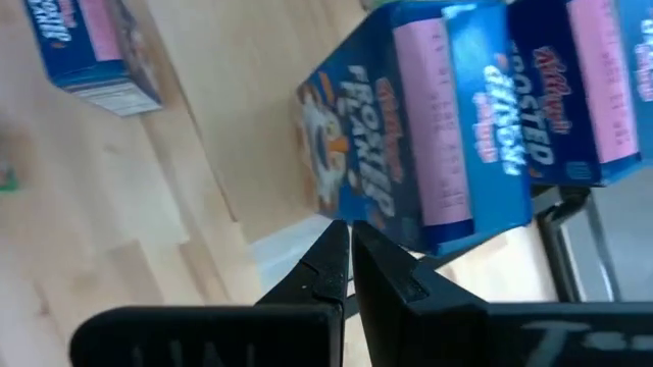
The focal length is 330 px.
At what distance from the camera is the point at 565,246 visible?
0.403 m

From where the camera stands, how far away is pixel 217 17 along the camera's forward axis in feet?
0.638

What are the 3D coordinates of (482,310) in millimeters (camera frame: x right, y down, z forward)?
(17, 14, 36)

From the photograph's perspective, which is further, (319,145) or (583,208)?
(583,208)

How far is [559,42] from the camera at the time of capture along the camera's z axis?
0.365 ft

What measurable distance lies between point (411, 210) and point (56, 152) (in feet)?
1.091

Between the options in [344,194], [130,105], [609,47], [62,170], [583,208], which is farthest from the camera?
[583,208]

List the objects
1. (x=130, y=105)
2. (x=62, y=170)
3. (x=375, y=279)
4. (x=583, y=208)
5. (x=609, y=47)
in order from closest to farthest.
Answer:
(x=375, y=279) → (x=609, y=47) → (x=130, y=105) → (x=62, y=170) → (x=583, y=208)

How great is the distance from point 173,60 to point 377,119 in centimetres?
13.8

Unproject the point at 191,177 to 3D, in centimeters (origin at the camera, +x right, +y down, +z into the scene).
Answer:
(-12.8, -0.4, 32.6)

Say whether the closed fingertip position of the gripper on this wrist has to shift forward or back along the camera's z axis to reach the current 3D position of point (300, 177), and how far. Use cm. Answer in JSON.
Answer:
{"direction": "forward", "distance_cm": 9.7}

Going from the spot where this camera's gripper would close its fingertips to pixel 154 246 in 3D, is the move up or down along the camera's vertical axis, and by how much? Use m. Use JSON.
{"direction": "down", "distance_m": 0.043}

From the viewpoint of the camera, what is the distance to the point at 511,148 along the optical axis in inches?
3.79

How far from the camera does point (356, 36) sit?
111 millimetres

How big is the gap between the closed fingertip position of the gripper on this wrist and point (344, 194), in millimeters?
43

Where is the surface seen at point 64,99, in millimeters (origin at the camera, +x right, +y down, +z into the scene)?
(-233, -75, 300)

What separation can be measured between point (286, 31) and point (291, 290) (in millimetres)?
181

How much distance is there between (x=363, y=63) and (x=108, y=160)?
0.291 m

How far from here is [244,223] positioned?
19.8cm

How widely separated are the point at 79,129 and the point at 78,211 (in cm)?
7.4

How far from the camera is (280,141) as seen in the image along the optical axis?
203 mm

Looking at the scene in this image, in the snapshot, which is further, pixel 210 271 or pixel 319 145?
pixel 210 271

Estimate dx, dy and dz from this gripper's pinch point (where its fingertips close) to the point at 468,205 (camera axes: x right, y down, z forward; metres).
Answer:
(0.030, -0.012, -0.017)

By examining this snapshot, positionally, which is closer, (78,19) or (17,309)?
(78,19)

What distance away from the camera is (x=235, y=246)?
1.104ft

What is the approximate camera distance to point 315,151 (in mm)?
175

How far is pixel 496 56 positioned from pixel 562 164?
57 mm
